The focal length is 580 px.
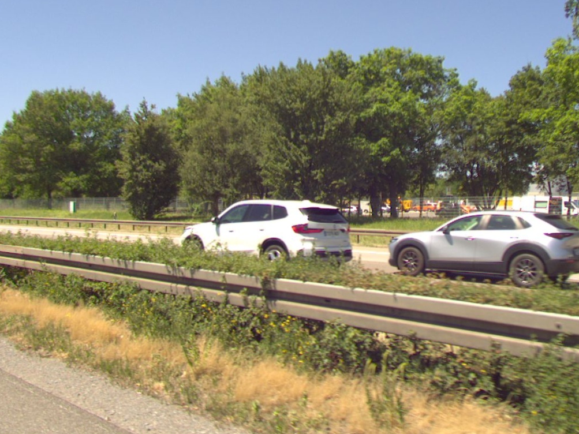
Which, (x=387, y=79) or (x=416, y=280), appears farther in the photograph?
(x=387, y=79)

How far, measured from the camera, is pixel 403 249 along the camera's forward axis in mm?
9665

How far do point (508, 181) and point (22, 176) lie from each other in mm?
62420

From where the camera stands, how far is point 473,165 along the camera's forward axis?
175ft

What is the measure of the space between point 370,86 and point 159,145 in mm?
16997

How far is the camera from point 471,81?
1691 inches

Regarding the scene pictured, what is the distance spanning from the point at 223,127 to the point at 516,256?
99.3 ft

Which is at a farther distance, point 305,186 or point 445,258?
point 305,186

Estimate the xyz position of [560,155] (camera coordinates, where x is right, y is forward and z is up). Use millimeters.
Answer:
(19106, 39465, 4195)

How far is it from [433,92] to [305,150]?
1407cm

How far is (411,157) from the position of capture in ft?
151

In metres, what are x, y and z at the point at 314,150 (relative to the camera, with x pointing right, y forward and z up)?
(1.58, 34.61, 3.88)

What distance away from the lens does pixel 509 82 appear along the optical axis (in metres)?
45.6

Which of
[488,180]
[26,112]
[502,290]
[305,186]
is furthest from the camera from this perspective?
[26,112]

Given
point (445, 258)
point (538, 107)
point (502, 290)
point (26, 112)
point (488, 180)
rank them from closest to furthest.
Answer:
point (445, 258), point (502, 290), point (538, 107), point (488, 180), point (26, 112)

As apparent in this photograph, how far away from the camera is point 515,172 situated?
47.6m

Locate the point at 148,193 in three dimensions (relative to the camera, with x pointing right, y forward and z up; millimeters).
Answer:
(-11015, 45766, 1830)

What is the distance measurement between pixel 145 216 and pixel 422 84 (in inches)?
943

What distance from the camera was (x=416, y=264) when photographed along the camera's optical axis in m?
9.39

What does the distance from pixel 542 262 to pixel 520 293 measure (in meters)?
1.20

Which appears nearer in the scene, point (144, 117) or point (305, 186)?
point (305, 186)

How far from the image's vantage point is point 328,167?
34278mm

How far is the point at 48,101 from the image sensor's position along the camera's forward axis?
79.7 m
